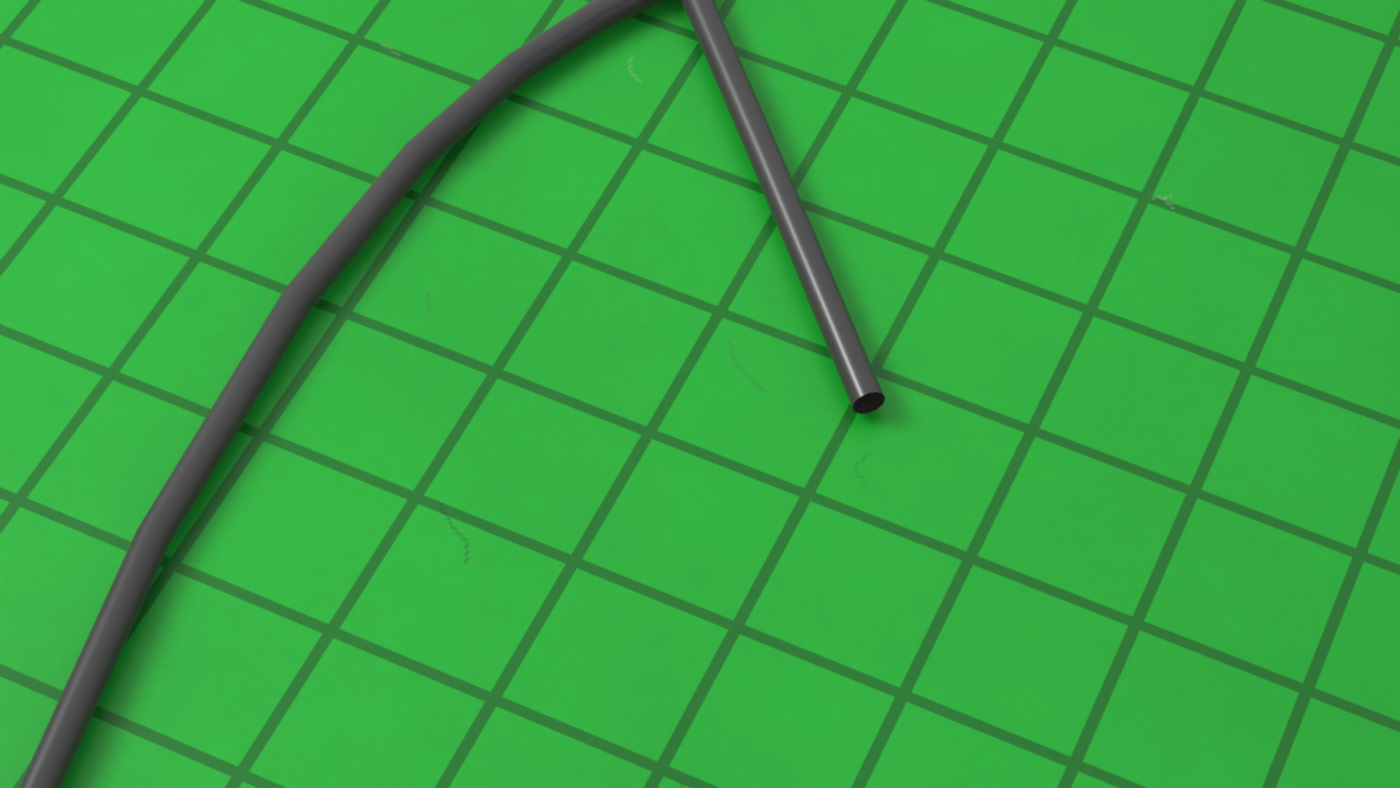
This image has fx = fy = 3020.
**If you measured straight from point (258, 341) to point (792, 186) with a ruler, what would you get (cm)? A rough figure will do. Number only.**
9

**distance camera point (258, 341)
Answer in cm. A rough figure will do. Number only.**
47

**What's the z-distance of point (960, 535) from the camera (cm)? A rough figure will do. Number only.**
46

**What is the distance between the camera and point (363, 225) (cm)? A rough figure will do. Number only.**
48

